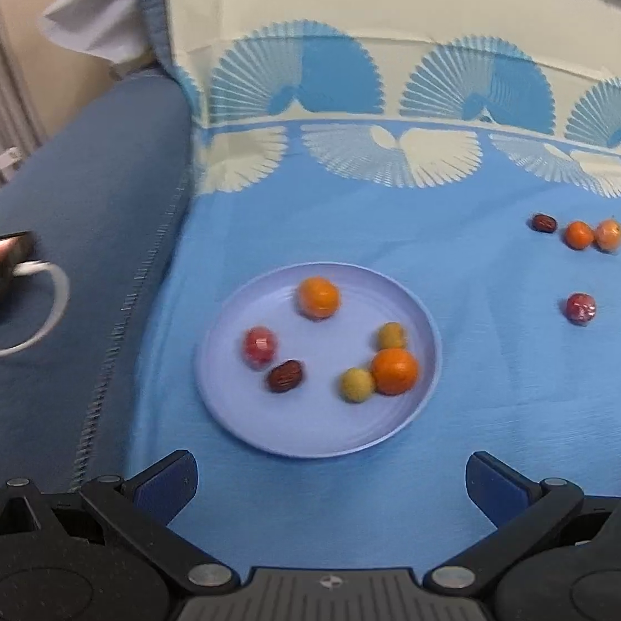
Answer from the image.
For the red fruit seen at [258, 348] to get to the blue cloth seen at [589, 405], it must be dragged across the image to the right.
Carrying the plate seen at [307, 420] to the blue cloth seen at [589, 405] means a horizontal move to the right in the frame.
